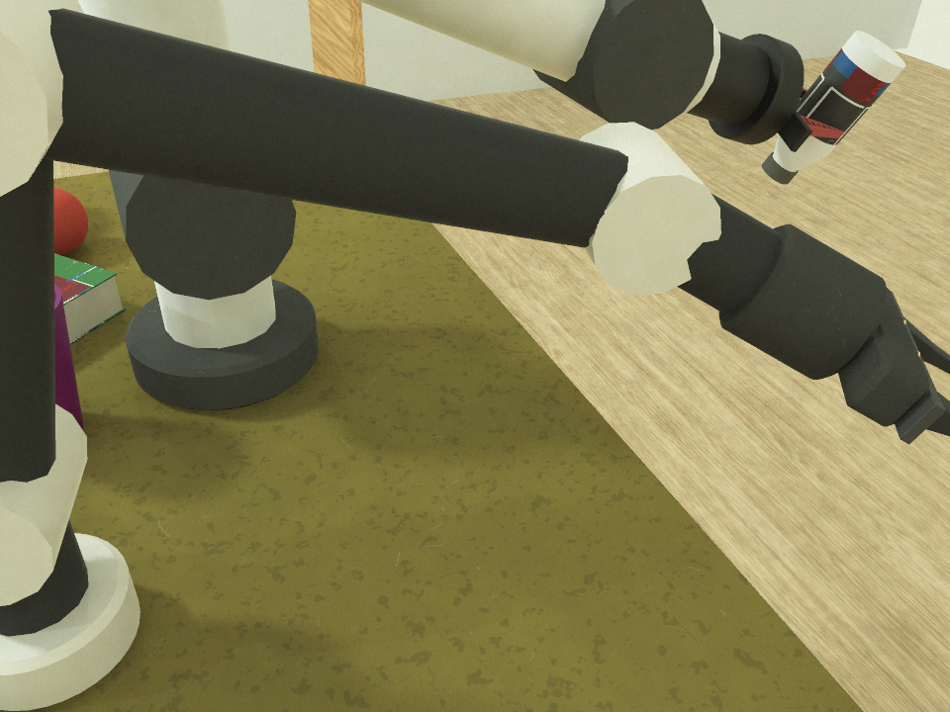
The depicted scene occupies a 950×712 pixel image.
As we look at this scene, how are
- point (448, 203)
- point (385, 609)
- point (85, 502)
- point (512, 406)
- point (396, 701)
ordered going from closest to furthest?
point (448, 203), point (396, 701), point (385, 609), point (85, 502), point (512, 406)

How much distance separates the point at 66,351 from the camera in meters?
0.52

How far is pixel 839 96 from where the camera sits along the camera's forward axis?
0.71 meters

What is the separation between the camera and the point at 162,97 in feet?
0.92

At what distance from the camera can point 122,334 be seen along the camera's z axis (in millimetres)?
647

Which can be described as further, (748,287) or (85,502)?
(85,502)

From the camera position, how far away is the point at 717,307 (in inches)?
17.03

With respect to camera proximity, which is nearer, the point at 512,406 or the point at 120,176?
the point at 120,176

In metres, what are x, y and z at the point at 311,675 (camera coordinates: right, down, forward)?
(-0.079, 0.155, 0.411)

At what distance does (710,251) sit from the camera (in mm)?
412

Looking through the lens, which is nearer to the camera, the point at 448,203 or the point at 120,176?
the point at 448,203

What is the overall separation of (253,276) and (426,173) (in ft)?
0.77

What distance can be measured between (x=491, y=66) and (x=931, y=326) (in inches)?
92.71

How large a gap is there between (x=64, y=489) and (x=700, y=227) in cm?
31.1

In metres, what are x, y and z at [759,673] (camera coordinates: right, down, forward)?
(0.140, 0.156, 0.417)

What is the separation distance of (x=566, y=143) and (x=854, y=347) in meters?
0.17

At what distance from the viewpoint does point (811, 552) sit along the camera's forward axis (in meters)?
1.73

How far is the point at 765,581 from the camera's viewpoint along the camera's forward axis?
166.5 centimetres

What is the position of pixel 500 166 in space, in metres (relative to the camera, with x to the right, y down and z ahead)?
(0.011, -0.079, 0.355)

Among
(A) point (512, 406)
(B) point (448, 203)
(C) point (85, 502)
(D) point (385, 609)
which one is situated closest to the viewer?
(B) point (448, 203)

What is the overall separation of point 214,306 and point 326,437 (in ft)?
0.37

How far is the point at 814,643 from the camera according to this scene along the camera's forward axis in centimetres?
155.1

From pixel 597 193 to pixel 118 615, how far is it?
0.30 metres
